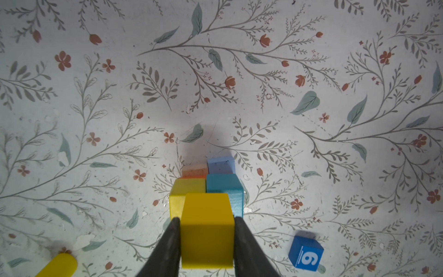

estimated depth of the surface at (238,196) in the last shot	12.4 cm.
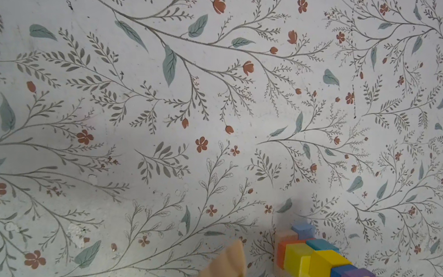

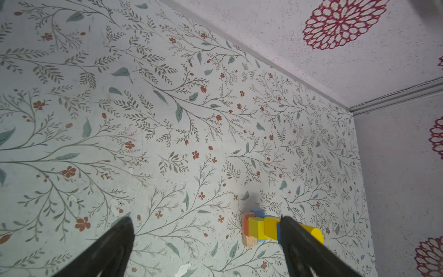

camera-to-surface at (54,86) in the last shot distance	25.2 cm.
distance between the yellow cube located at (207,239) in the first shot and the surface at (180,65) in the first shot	15.0 cm.
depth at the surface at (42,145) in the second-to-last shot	24.8 cm.
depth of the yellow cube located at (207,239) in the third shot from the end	8.5 cm.
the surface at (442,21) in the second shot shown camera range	46.9 cm.
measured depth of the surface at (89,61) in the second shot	25.9 cm.
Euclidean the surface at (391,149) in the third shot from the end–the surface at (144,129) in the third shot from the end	29.1 cm.
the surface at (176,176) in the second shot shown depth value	30.6 cm.
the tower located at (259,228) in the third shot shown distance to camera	29.4 cm.
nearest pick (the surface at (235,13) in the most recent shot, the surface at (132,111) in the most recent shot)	The surface at (132,111) in the most recent shot.
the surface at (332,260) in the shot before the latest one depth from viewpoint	30.6 cm.
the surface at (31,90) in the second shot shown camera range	24.1 cm.
